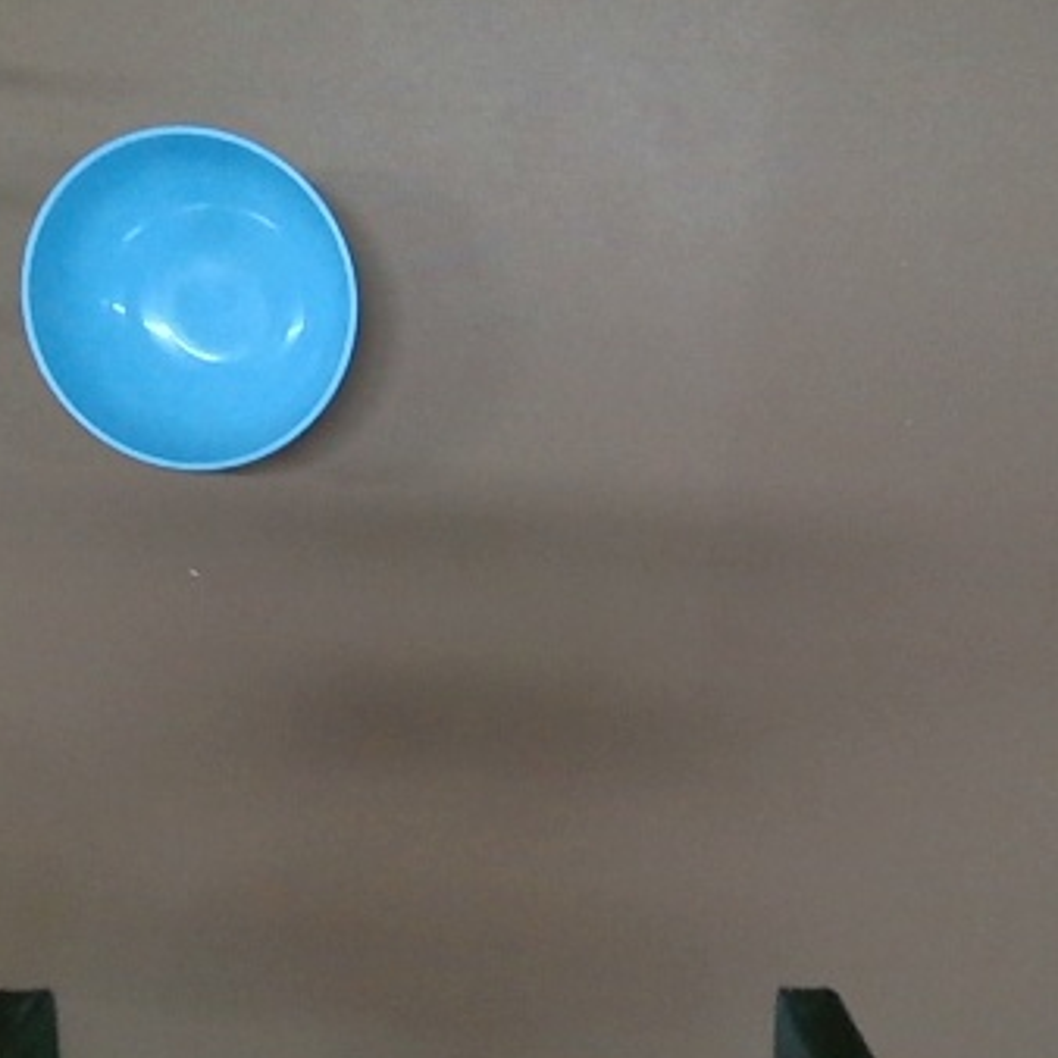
Is the blue bowl at pixel (x=186, y=267)'s width bigger than 6.6 centimeters?
Yes.
What distance separates the blue bowl at pixel (x=186, y=267) from the camera? [cm] Digits only.
52.0
